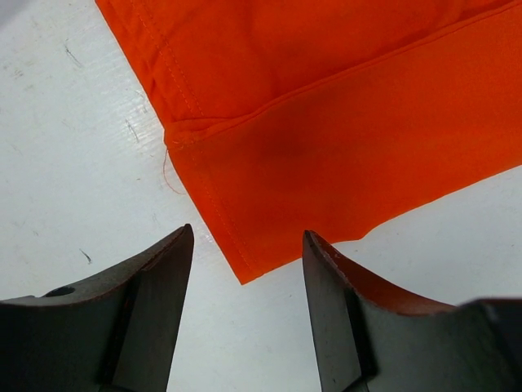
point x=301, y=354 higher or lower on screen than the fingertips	lower
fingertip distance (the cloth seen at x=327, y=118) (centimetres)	11
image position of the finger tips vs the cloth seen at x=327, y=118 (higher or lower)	lower
